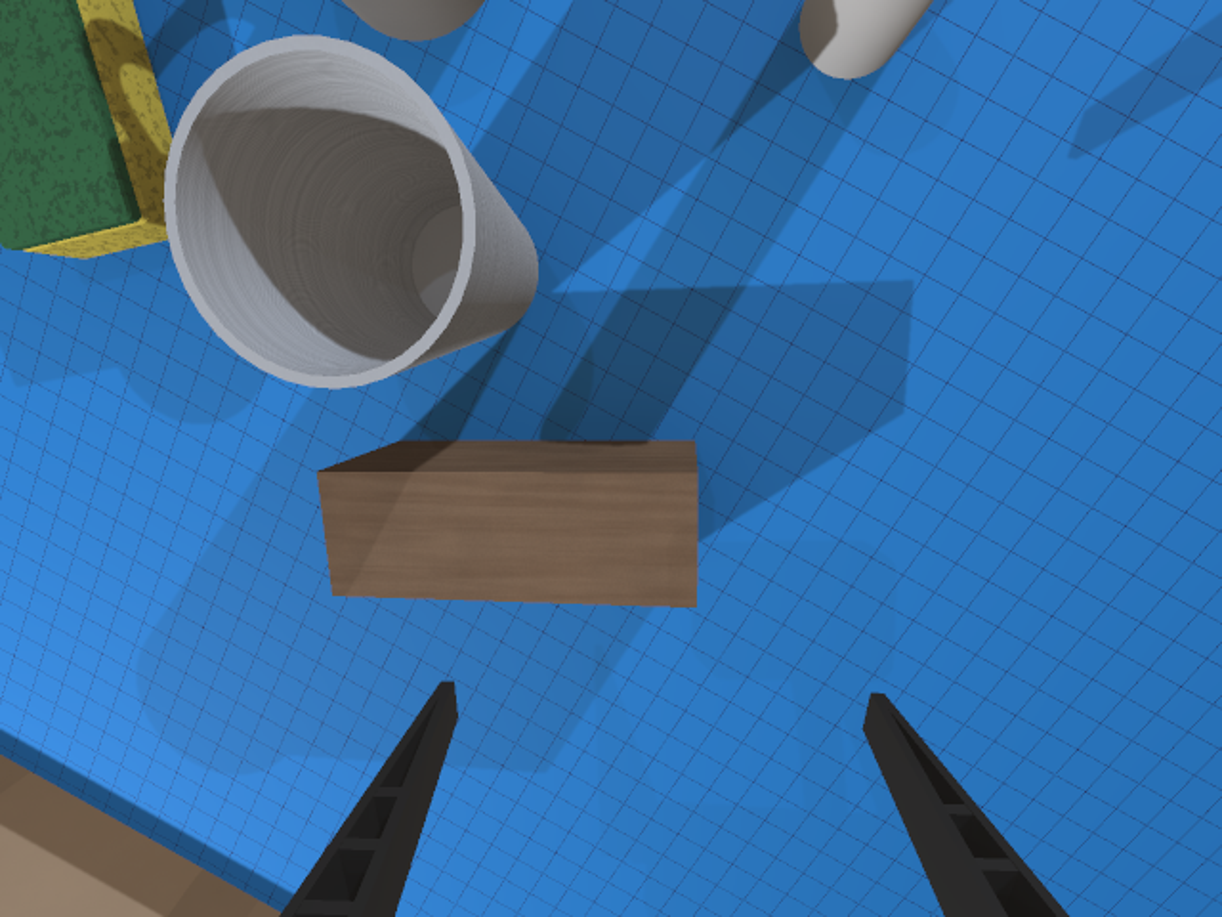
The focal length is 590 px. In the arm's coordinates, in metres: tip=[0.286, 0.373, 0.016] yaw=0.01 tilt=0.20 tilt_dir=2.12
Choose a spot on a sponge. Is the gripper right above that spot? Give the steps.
Sponge: pixel (79, 130)
Spot straight below the gripper: (668, 581)
Gap right in the picture ≈ -0.222 m
Gap up in the picture ≈ 0.148 m
Picture right, in the arm's axes = (cos(yaw), sin(yaw)) = (cos(0.01), sin(0.01)) = (1.000, 0.010)
Picture up, in the arm's axes = (-sin(yaw), cos(yaw)) = (-0.010, 1.000)
Move = gap right * picture right + gap up * picture up = -0.222 * (1.000, 0.010) + 0.148 * (-0.010, 1.000) = (-0.223, 0.146) m
Target = tip + move = (0.286, 0.373) + (-0.223, 0.146) = (0.063, 0.519) m
Length of the move = sqrt((-0.223)^2 + 0.146^2) = 0.267 m
Lined up (within 0.02 m)? 0.267 >= 0.02, so no
